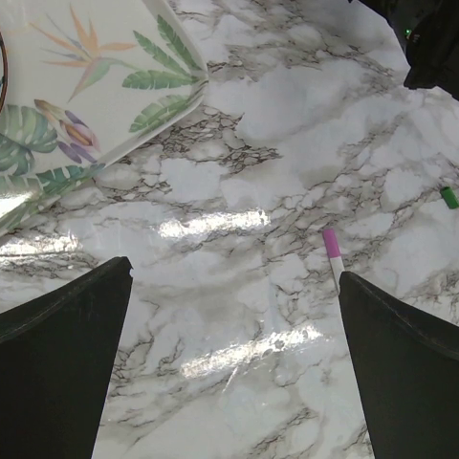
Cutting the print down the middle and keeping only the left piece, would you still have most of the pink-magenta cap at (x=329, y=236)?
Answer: no
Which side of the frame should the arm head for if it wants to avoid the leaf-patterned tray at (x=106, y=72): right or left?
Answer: right
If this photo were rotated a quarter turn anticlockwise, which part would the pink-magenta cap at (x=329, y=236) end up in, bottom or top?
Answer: top
